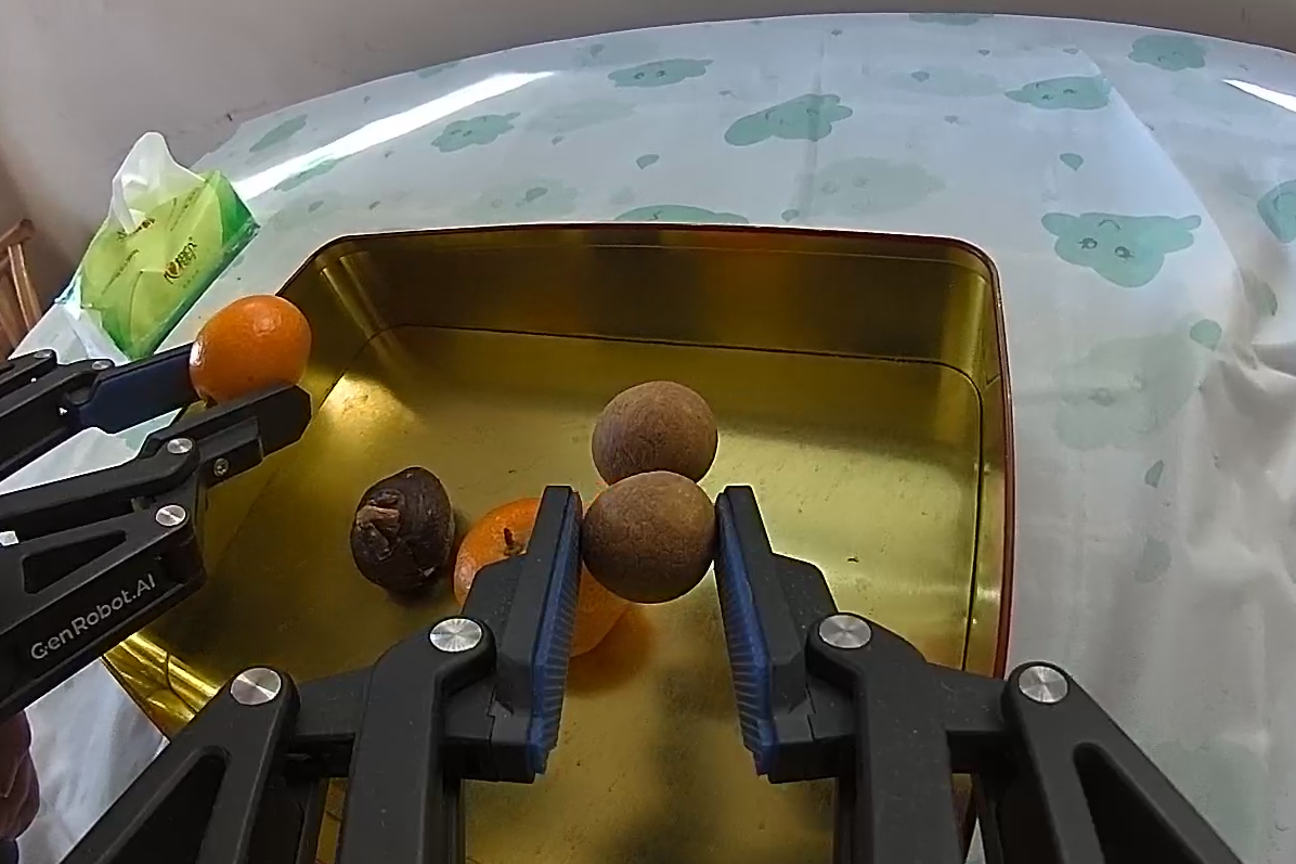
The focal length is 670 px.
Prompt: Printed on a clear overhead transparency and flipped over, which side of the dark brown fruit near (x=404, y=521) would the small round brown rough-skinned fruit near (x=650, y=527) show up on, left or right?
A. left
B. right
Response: A.

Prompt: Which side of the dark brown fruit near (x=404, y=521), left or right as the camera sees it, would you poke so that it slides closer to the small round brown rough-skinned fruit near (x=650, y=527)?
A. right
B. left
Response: B.

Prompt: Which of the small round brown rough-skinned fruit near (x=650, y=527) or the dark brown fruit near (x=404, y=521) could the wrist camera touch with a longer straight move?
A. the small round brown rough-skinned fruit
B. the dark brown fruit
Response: B.

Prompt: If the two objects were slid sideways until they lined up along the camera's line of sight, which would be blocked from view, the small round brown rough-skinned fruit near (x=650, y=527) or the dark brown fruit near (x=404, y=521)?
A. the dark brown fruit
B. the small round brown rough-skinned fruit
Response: A.

